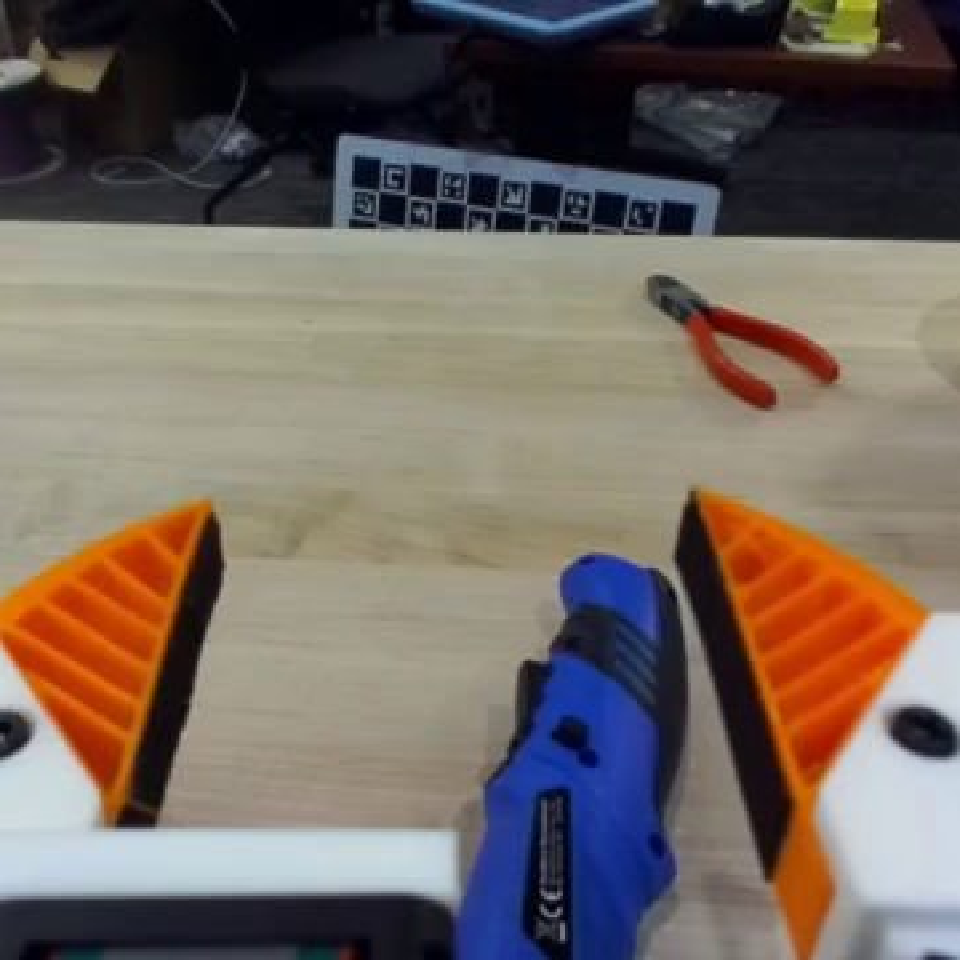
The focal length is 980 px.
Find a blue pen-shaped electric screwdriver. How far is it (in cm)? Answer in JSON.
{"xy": [574, 868], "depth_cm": 25.7}
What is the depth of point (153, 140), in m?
3.283
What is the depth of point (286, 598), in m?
0.391
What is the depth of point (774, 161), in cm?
308.8
